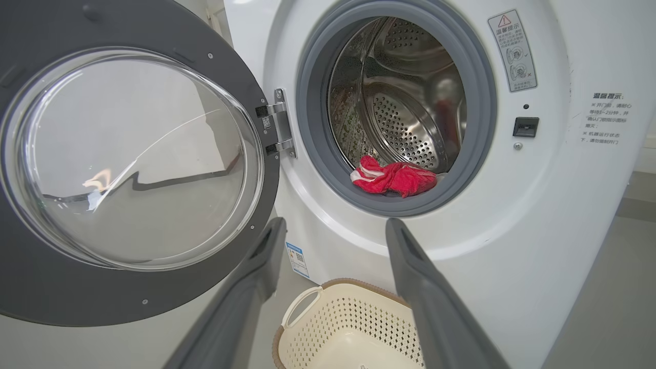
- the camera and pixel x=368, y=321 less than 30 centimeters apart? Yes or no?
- no
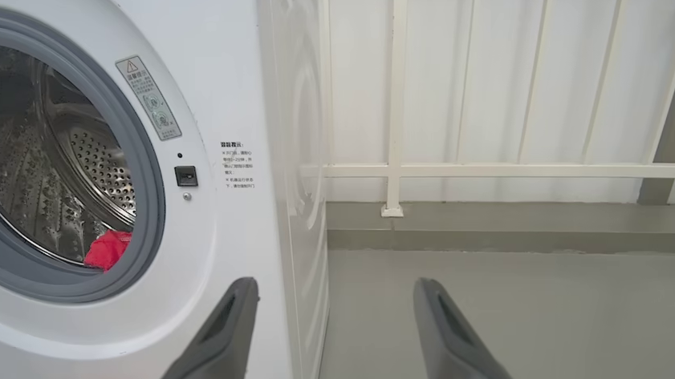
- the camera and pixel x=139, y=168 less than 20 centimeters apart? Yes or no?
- no
